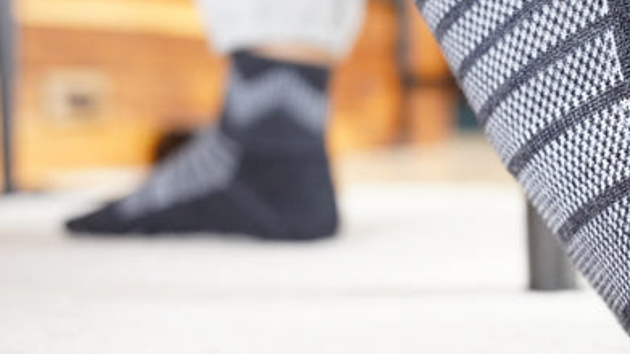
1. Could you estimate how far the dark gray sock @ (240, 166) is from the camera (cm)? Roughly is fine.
94 centimetres
